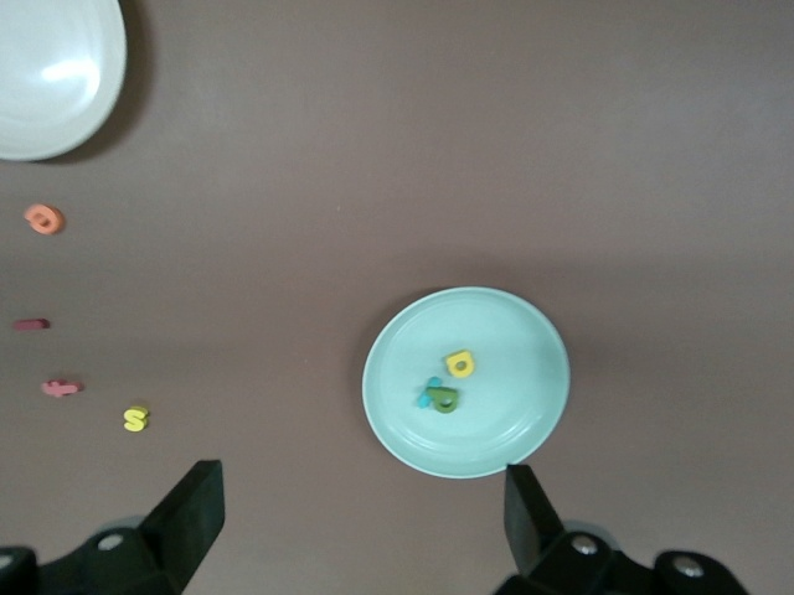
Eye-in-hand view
Question: Say whether the blue plate near (511, 403) is less than 5.9 inches from the pincer tips.
[A] Yes [B] No
Answer: [B] No

